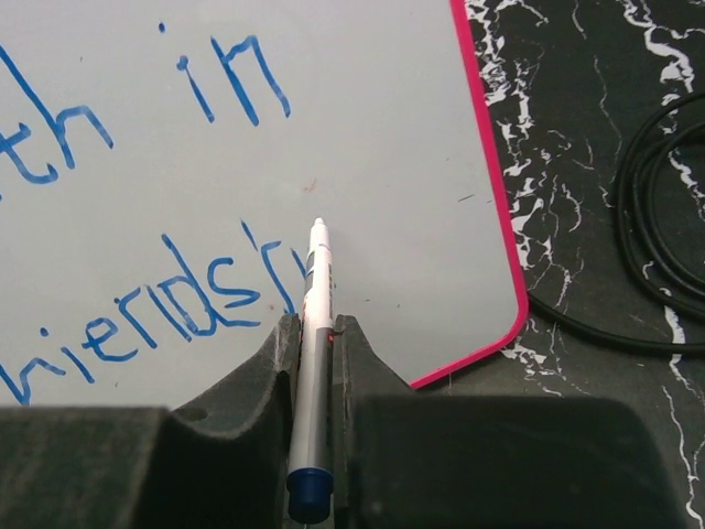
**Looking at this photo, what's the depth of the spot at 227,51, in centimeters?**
17.9 centimeters

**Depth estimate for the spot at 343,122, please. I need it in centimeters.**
19.9 centimeters

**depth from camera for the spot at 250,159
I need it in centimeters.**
19.9 centimeters

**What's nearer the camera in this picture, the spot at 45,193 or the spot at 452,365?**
The spot at 45,193

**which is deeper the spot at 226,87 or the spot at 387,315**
The spot at 387,315

